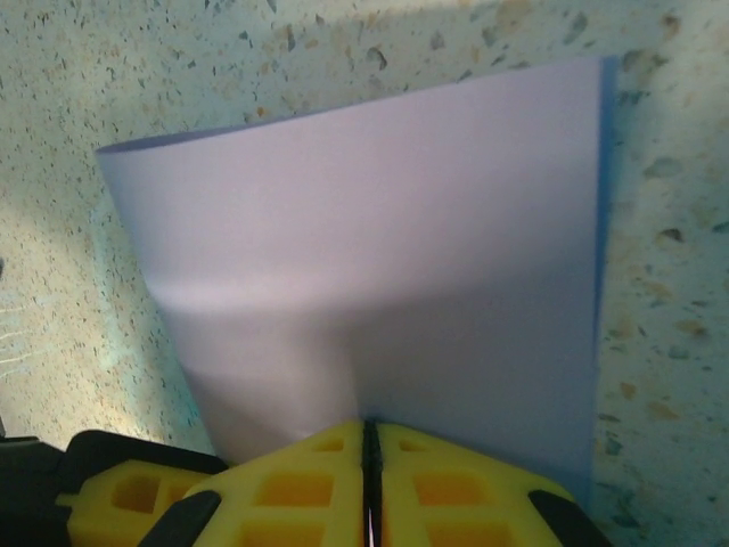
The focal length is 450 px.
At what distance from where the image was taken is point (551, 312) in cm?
6.4

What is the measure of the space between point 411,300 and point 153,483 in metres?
0.083

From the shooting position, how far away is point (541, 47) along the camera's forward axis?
0.193ft

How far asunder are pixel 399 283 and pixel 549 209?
0.027 metres

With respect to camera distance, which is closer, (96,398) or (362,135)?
(362,135)

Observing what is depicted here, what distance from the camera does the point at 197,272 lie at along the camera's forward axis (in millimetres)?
106

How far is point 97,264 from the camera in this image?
16.9 cm

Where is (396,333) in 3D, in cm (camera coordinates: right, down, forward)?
(0.6, 1.0, 8.0)

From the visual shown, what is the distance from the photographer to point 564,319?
0.209ft

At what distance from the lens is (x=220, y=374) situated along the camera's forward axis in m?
0.114

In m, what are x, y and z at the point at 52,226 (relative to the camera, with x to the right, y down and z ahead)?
(-0.135, -0.022, 0.191)

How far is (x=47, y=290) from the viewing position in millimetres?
215

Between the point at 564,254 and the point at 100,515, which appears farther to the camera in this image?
the point at 100,515

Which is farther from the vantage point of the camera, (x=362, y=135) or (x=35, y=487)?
(x=35, y=487)

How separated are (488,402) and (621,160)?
4.2 centimetres

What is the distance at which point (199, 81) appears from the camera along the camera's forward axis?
0.347 feet

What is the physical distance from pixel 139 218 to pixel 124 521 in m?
0.071

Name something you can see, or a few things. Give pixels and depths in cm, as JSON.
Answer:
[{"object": "thin lavender-purple square paper sheet", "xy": [387, 262], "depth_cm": 7.7}]
